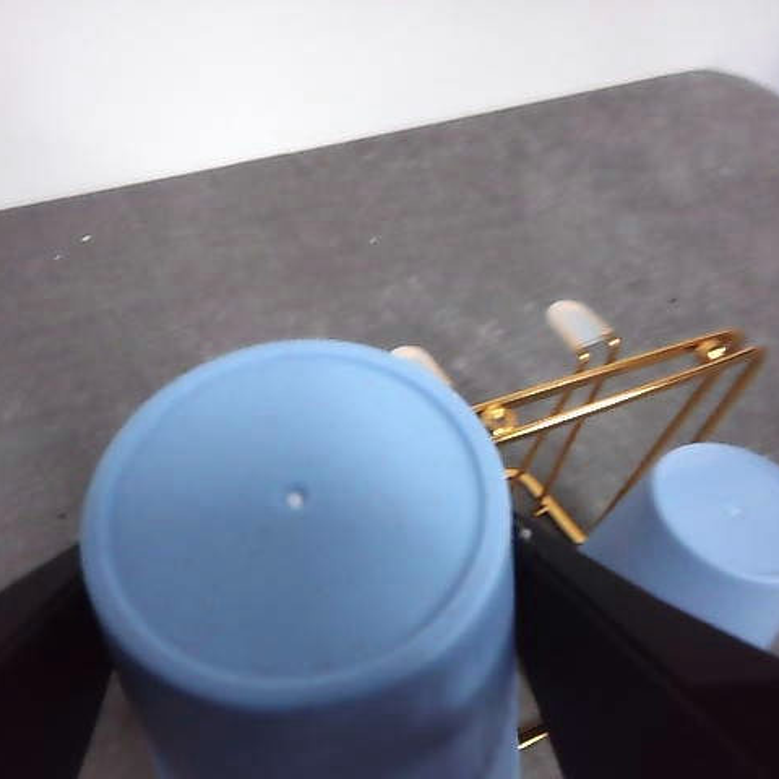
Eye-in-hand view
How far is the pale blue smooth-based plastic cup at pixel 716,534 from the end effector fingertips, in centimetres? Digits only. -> 17.0
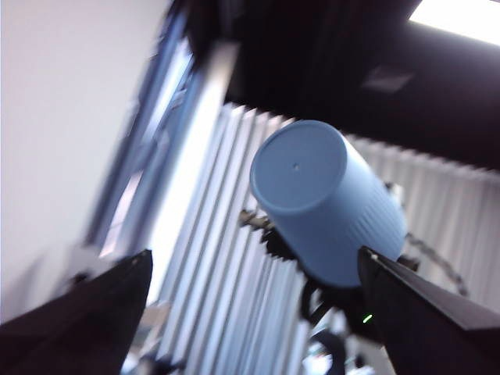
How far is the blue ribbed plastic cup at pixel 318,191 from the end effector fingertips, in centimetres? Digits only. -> 9.3
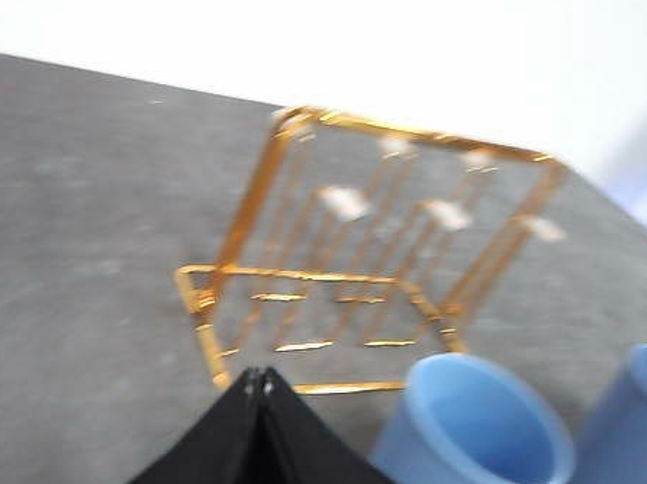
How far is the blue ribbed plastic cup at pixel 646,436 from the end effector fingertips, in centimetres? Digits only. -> 37.4
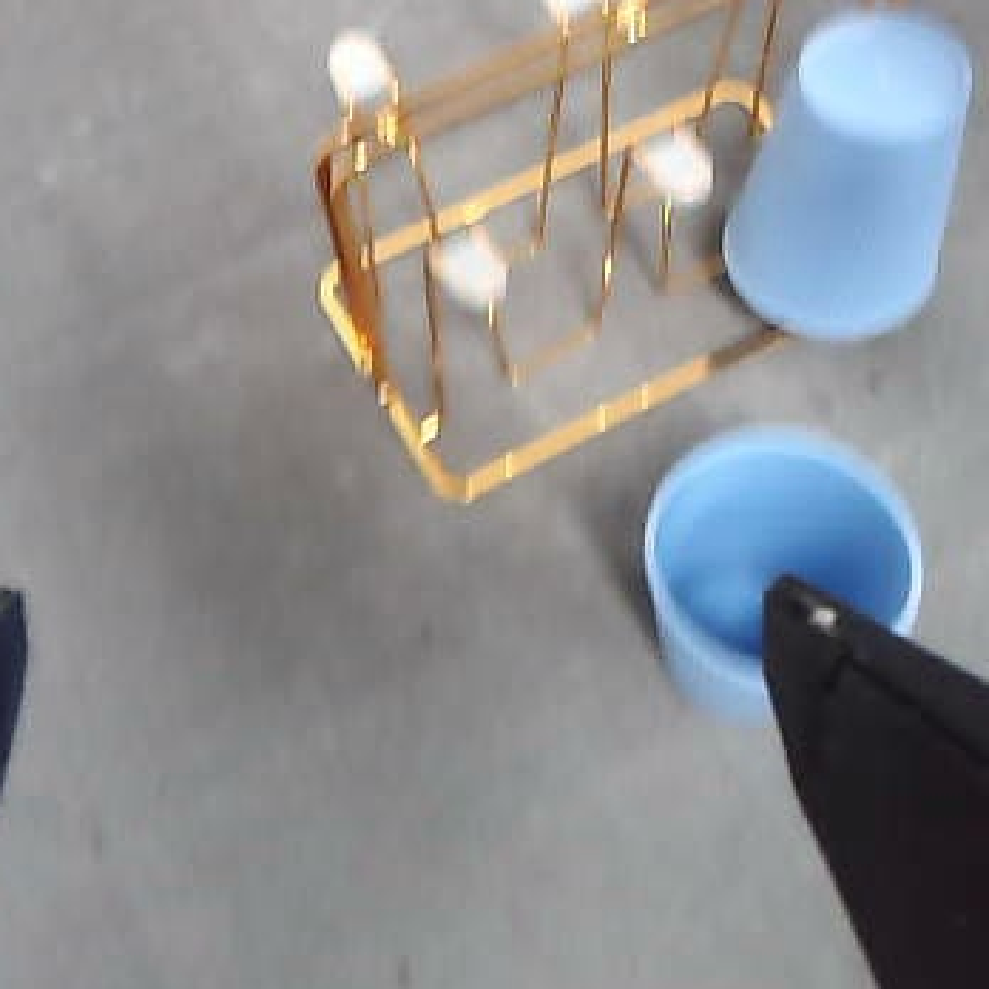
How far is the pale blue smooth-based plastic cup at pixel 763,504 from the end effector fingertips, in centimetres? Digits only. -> 34.2
